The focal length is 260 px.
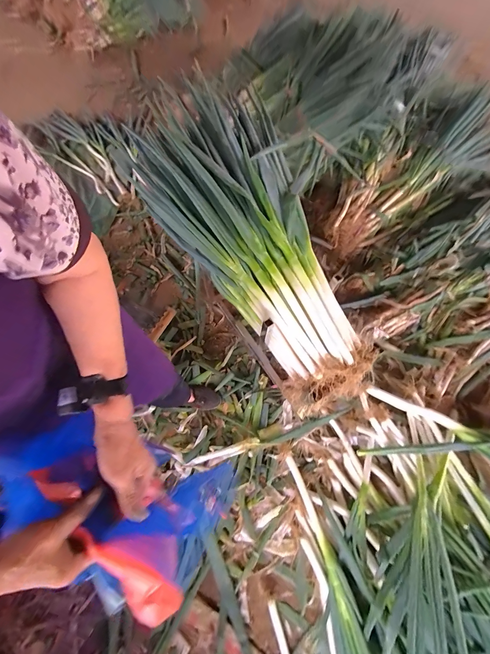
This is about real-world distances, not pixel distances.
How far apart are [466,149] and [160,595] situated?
187.8cm

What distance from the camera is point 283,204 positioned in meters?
0.84

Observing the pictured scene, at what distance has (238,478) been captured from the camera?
1001 millimetres

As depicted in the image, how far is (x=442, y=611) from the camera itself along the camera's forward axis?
770 millimetres

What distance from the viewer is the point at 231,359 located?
120.9cm

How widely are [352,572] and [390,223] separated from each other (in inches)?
58.38

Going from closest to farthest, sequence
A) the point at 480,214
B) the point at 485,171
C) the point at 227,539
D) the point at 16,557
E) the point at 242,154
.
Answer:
1. the point at 16,557
2. the point at 242,154
3. the point at 227,539
4. the point at 480,214
5. the point at 485,171

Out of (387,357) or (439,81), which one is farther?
(439,81)

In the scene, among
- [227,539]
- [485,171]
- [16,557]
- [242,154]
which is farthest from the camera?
[485,171]

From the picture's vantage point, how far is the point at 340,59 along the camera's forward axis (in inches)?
43.96

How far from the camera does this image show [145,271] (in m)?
1.36

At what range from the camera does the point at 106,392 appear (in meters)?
0.33

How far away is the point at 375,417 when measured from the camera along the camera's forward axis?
102.6 cm

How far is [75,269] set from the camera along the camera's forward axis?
29.0cm

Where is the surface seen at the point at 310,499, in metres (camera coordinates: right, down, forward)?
(0.238, 0.626, 0.961)

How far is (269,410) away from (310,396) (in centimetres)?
35.4

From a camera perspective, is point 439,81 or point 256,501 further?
point 439,81

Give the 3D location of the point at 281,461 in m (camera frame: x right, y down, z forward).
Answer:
(0.140, 0.511, 1.009)

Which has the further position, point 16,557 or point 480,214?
point 480,214

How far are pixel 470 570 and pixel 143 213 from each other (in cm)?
196.4

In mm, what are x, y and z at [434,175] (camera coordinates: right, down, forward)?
(895, -715, 1248)

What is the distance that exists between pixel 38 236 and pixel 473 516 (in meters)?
1.41

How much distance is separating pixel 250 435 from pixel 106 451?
789 mm
